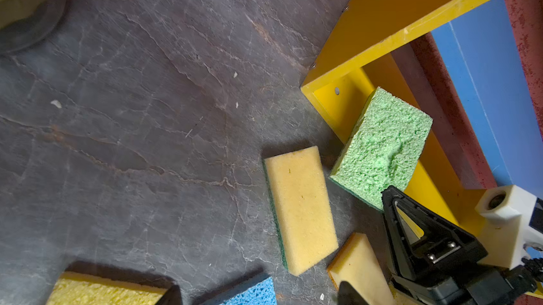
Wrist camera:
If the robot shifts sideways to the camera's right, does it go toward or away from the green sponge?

toward

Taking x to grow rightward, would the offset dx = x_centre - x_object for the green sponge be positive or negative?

negative

